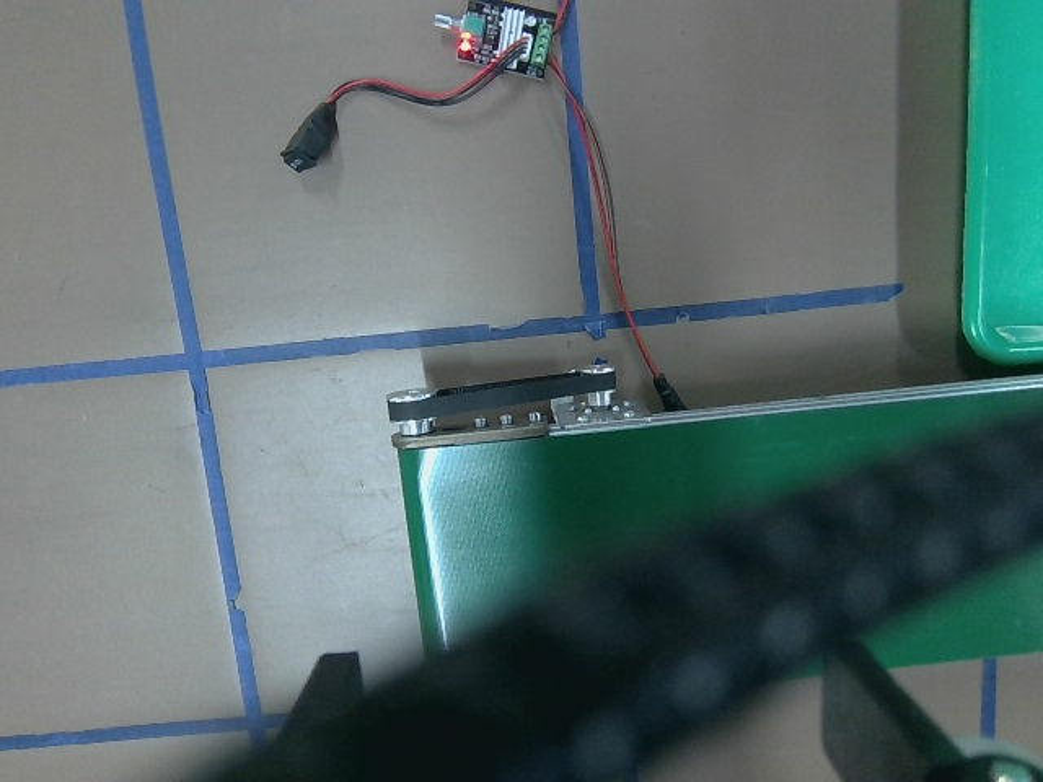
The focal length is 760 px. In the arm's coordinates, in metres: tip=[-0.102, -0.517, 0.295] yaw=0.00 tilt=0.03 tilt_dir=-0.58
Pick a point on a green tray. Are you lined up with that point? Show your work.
Green tray: pixel (1004, 155)
Going straight down, the gripper lands at: (543, 448)
Gap right in the picture ≈ 0.270 m
Gap up in the picture ≈ 0.153 m
Picture right, in the arm's axes = (cos(yaw), sin(yaw)) = (cos(0.00), sin(0.00)) = (1.000, 0.000)
Picture up, in the arm's axes = (-sin(yaw), cos(yaw)) = (0.000, 1.000)
Move = gap right × picture right + gap up × picture up = 0.270 × (1.000, 0.000) + 0.153 × (0.000, 1.000) = (0.270, 0.153) m
New position = tip + move = (-0.102, -0.517) + (0.270, 0.153) = (0.168, -0.364) m
Length of the move = √(0.270² + 0.153²) = 0.310 m
Lined up (within 0.02 m)? 0.310 ≥ 0.02, so no
